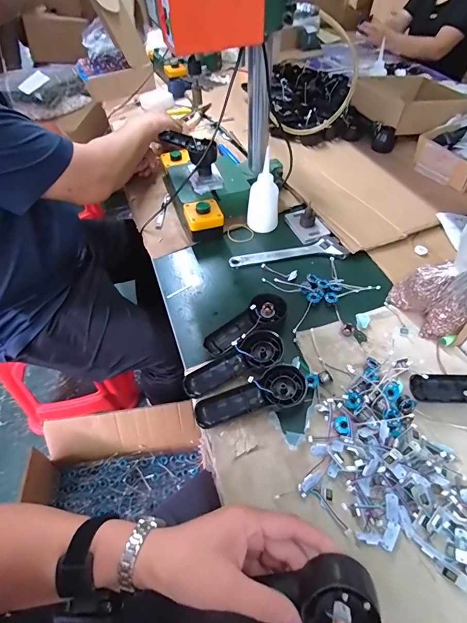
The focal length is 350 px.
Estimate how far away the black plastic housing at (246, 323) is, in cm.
54.7
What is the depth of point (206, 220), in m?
0.69
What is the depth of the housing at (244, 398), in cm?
47.2
